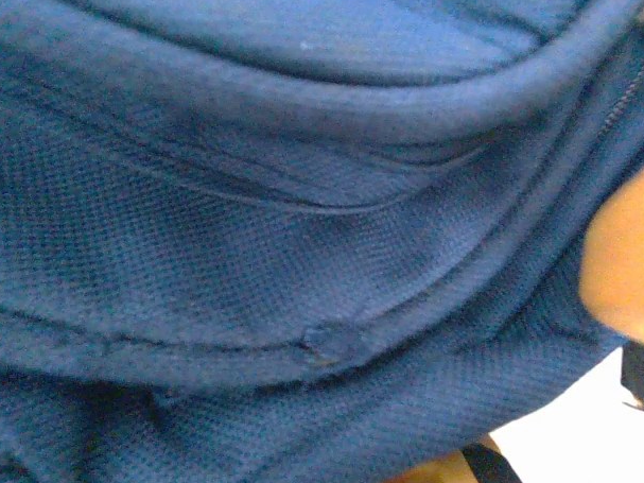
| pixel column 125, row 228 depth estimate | 62 mm |
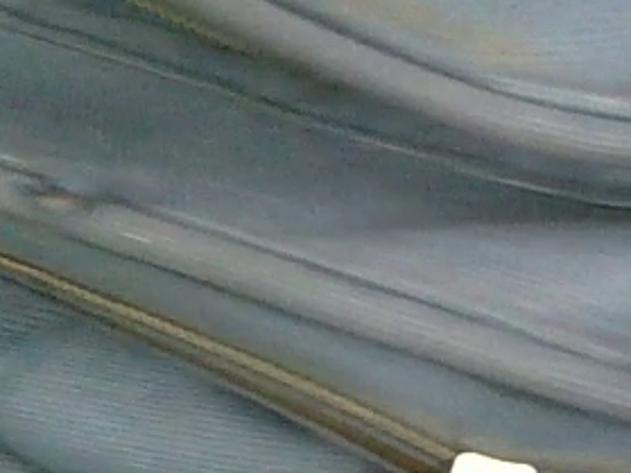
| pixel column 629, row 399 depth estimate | 80 mm |
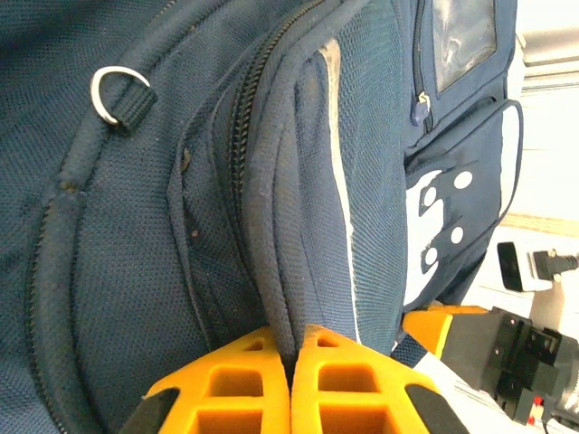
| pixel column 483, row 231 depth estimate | 316 mm |
